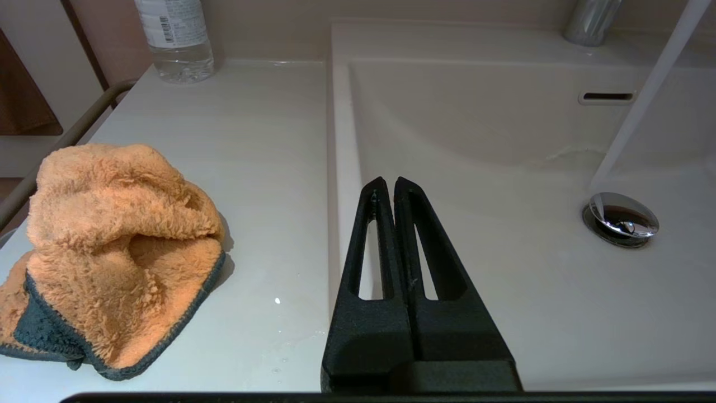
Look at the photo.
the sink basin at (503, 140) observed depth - 0.425 m
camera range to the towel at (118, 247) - 0.186 m
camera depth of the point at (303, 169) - 0.337 m
